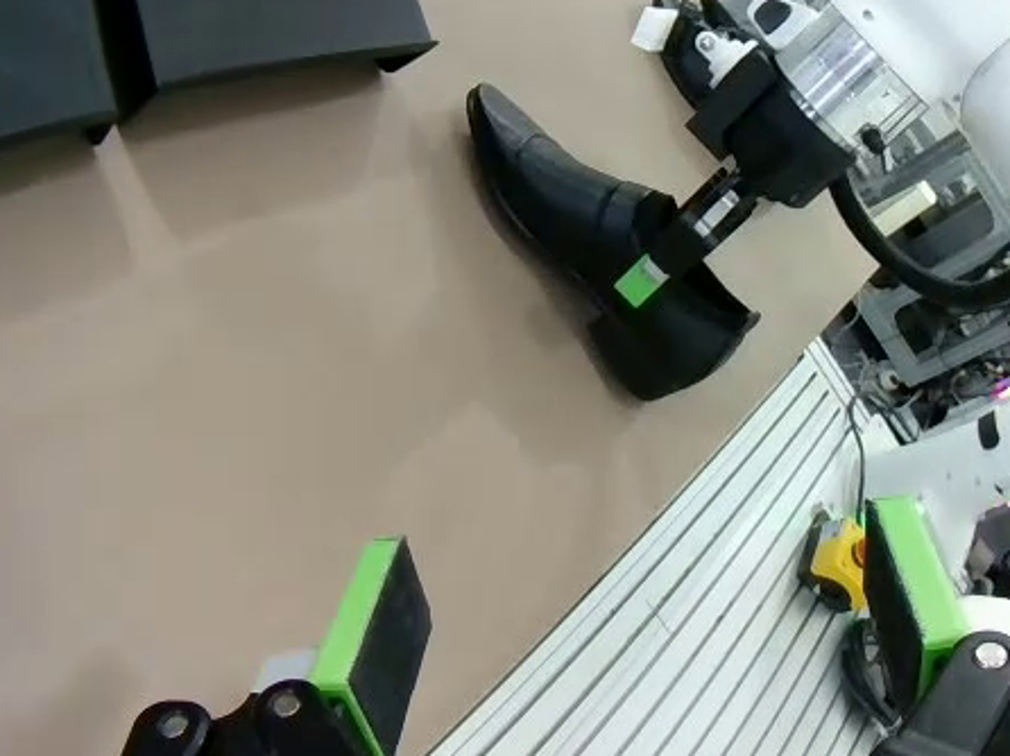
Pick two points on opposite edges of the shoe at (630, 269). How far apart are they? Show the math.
Physical size ≈ 25.8 cm
Opposite edges: (504, 95), (706, 374)
Size in the image = sqrt((706 - 504)^2 + (374 - 95)^2) = 344 px
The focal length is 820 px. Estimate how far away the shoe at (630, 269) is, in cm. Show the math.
Distance = focal length * physical size / size in the image = 820 * 25.8 / 344 = 61.5 cm
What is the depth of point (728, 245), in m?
0.80
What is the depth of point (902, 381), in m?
2.95
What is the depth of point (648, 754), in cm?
63.8
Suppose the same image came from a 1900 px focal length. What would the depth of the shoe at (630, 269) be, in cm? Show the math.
Distance = focal length * physical size / size in the image = 1900 * 25.8 / 344 = 142.5 cm
